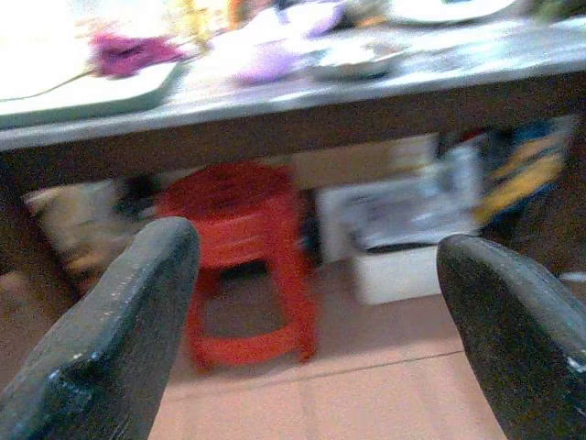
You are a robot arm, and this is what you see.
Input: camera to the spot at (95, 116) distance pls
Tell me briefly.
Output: Around 520 mm.
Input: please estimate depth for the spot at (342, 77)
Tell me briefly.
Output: Depth: 536 mm.
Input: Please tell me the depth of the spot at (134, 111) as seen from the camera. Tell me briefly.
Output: Roughly 521 mm from the viewpoint.
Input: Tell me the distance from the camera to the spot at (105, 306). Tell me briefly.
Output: Roughly 63 mm from the viewpoint.
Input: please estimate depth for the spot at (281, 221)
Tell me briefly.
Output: Approximately 813 mm.
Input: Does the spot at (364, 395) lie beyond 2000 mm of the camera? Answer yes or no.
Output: no
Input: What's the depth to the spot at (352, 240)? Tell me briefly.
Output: Close to 1017 mm.
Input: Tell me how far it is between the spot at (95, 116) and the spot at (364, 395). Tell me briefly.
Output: My estimate is 817 mm.
